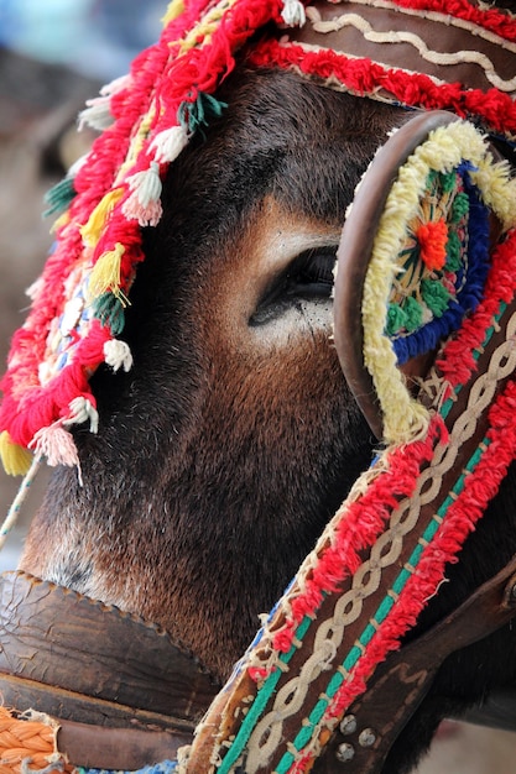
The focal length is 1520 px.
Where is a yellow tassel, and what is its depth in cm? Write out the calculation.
Pixel: (99, 218)
Endpoints: (84, 244), (118, 188)
Span in the image = √((118 − 84)² + (244 − 188)²) = 66 px
Actual span ≈ 2.9 cm
Depth = focal length × actual span ÷ span in the image = 1520 × 2.9 ÷ 66 = 66.8 cm
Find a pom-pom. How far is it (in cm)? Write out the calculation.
Pixel: (145, 197)
Endpoints: (141, 225), (152, 161)
Span in the image = √((152 − 141)² + (225 − 161)²) = 65 px
Actual span ≈ 2.8 cm
Depth = focal length × actual span ÷ span in the image = 1520 × 2.8 ÷ 65 = 65.5 cm
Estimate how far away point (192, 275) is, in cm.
64.8
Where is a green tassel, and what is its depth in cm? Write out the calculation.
Pixel: (199, 111)
Endpoints: (180, 123), (227, 103)
Span in the image = √((227 − 180)² + (123 − 103)²) = 51 px
Actual span ≈ 2.2 cm
Depth = focal length × actual span ÷ span in the image = 1520 × 2.2 ÷ 51 = 65.6 cm
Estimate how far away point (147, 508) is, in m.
0.631
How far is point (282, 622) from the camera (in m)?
0.601
